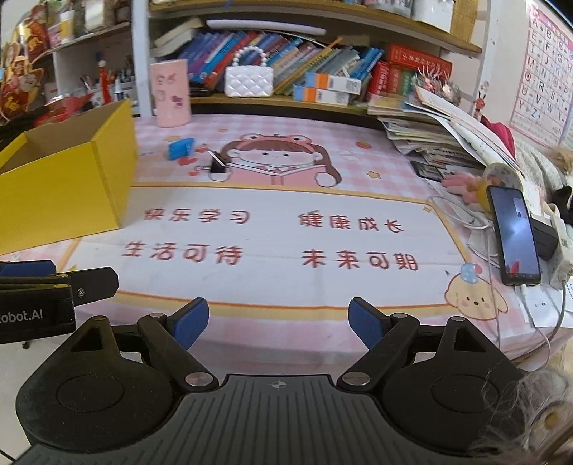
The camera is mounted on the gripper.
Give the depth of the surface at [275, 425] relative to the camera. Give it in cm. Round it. 4
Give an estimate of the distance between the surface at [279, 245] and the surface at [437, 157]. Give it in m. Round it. 0.42
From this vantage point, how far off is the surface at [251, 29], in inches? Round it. 22
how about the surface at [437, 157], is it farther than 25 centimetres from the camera yes
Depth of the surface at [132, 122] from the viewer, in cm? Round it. 38
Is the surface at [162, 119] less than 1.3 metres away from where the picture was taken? yes
